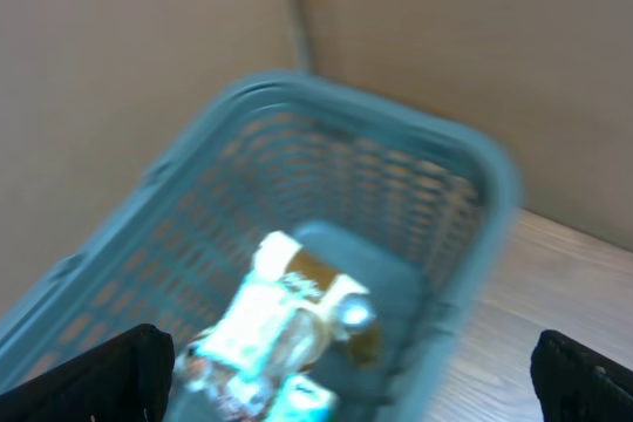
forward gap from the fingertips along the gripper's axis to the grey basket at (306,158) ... 37.8 centimeters.
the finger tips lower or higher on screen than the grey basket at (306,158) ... Lower.
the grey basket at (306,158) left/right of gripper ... Left.
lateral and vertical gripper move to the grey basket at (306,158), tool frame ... 5.2 centimeters left, 7.5 centimeters down.
